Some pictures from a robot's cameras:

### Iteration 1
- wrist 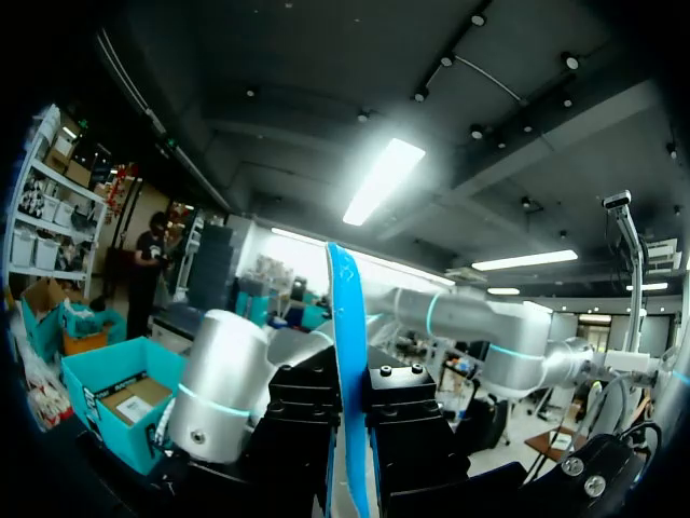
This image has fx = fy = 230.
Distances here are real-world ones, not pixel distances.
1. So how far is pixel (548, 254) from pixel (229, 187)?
6.09 m
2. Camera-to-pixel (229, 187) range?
4.16 m
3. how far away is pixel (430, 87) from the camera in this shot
1.61 m

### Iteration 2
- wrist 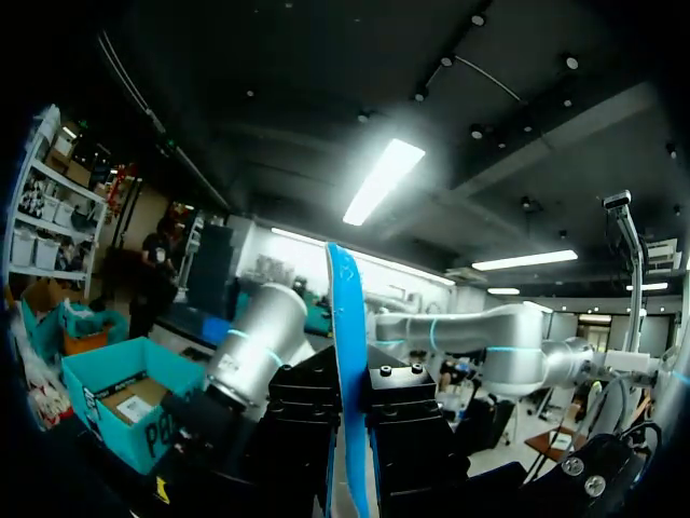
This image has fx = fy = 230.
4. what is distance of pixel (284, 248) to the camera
6.33 m
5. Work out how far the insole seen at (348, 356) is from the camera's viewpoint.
0.09 m
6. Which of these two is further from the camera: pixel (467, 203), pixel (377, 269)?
pixel (377, 269)

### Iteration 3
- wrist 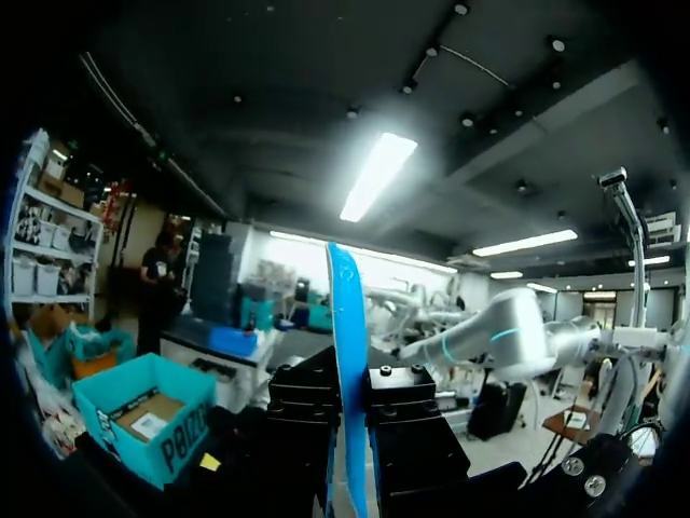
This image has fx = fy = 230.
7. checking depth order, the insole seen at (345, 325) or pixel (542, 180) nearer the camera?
the insole seen at (345, 325)
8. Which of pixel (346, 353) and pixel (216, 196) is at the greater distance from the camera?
pixel (216, 196)
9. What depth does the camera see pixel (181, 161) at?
2.64 m
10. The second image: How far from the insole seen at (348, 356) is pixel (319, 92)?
2.80 m

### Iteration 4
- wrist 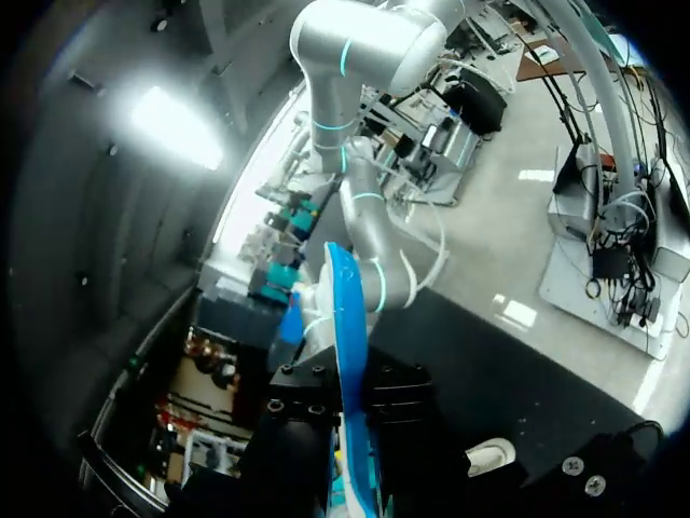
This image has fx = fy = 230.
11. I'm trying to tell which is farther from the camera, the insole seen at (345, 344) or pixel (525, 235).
pixel (525, 235)
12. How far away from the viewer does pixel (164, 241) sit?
3.52 m
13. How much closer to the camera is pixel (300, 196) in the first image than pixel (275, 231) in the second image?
1.00 m
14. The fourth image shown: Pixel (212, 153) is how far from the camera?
2.40 m

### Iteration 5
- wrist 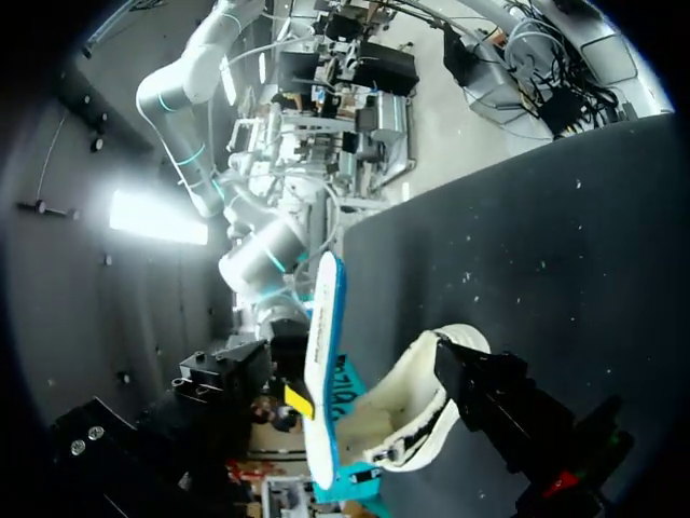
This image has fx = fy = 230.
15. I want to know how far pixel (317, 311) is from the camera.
0.20 m
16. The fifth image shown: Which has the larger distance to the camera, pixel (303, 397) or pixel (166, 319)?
pixel (166, 319)
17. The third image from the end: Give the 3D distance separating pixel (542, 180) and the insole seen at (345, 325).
3.93 m
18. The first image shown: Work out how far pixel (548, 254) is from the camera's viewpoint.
2.55 m
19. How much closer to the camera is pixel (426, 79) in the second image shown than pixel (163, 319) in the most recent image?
1.32 m
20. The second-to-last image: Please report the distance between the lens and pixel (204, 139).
1.90 m
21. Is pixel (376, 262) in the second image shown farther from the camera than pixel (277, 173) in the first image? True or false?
true
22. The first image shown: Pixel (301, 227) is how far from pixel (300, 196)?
0.92 m
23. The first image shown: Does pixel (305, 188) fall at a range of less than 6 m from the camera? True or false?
true
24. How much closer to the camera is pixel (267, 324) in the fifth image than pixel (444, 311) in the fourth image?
0.21 m
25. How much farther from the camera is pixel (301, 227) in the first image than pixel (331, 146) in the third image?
3.33 m
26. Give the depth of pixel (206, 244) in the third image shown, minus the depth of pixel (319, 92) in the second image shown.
-0.44 m
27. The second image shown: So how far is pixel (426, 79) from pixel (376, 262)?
5.17 m
